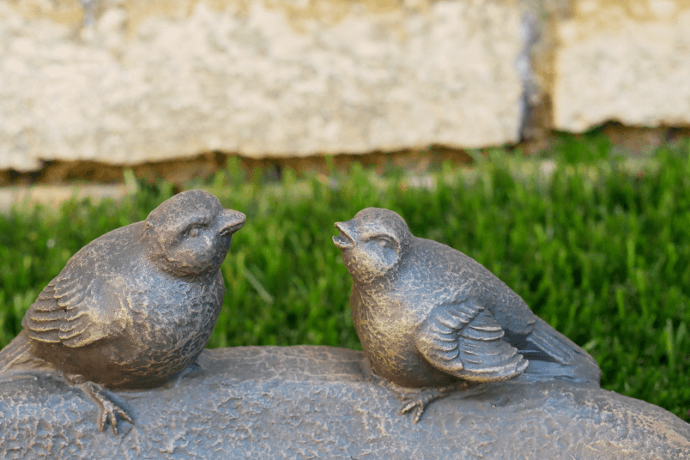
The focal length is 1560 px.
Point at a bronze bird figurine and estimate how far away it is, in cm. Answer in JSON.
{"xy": [436, 312], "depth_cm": 54.0}
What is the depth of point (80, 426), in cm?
55.3
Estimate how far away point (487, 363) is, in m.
0.543
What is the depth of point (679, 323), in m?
0.748
